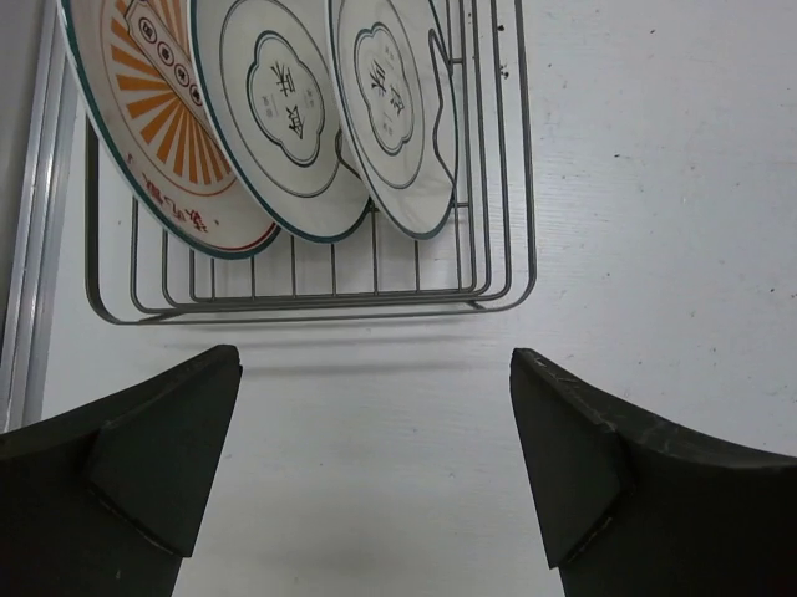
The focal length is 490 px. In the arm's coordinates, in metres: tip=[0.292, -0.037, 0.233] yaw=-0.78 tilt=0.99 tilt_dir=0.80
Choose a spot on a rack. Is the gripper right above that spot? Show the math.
Rack: pixel (380, 274)
Spot straight below the gripper: (388, 357)
Gap right in the picture ≈ -0.007 m
Gap up in the picture ≈ 0.062 m
Picture right, in the arm's axes = (cos(yaw), sin(yaw)) = (cos(-0.78), sin(-0.78)) = (0.711, -0.703)
Picture up, in the arm's axes = (-sin(yaw), cos(yaw)) = (0.703, 0.711)
Move = gap right × picture right + gap up × picture up = -0.007 × (0.711, -0.703) + 0.062 × (0.703, 0.711) = (0.039, 0.049) m
Goal = tip + move = (0.292, -0.037) + (0.039, 0.049) = (0.331, 0.012) m
Distance to move = √(0.039² + 0.049²) = 0.063 m
Lined up (within 0.02 m)? 0.063 ≥ 0.02, so no
